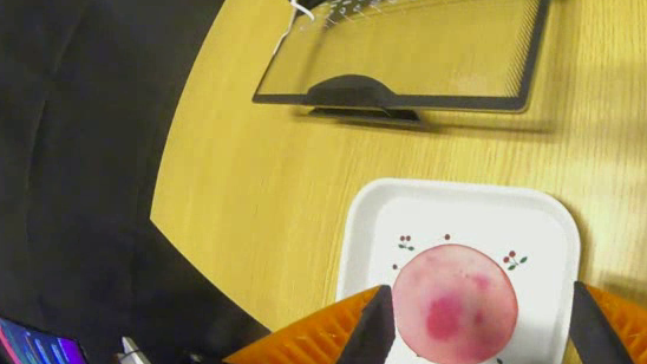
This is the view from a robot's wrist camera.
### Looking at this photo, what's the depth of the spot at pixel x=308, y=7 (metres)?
0.327 m

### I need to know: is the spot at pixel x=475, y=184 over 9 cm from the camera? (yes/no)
Yes

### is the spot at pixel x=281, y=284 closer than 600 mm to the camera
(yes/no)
Yes

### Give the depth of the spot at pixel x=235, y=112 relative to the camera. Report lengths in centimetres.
46.7 cm

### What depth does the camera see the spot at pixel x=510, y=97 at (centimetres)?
15.4 cm

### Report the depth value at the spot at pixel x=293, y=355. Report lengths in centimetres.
10.4 cm

